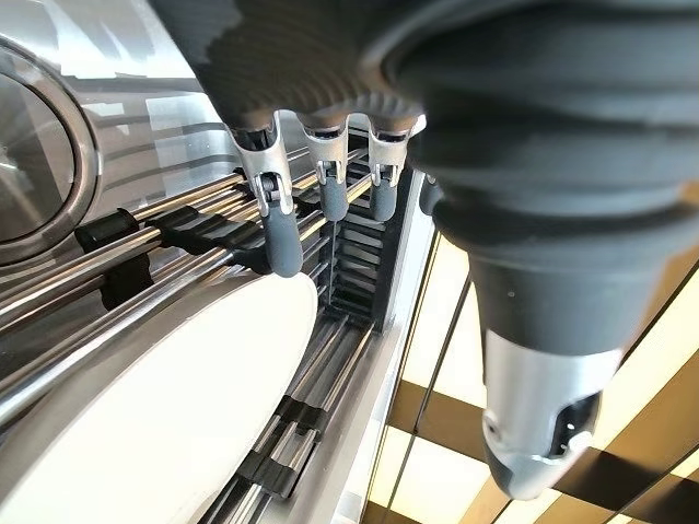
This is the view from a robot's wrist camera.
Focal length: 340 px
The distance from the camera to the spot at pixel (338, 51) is 2.5 in.
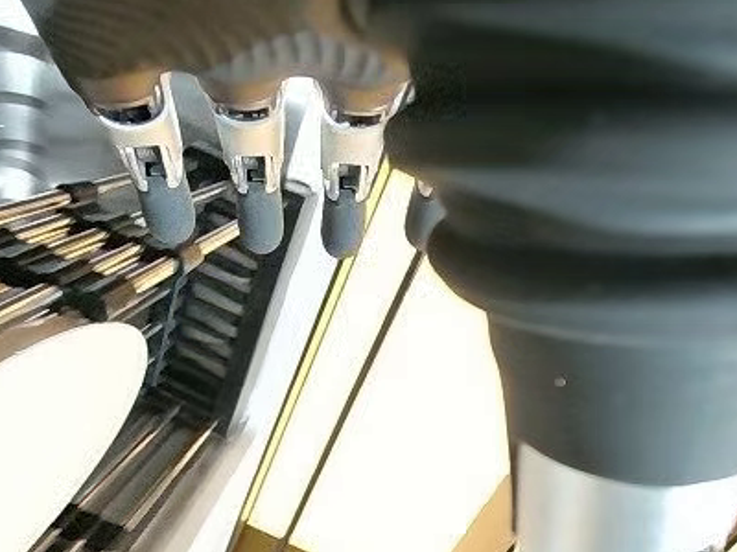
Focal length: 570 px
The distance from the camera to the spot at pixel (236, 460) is 19.1 in.
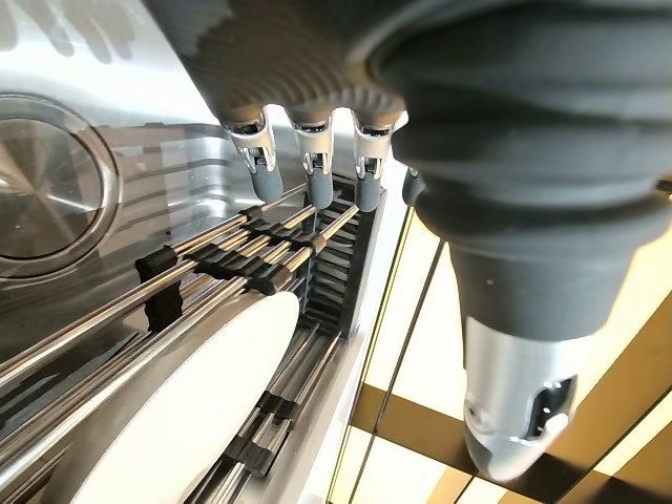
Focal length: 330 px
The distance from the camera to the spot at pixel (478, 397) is 3.0 in.
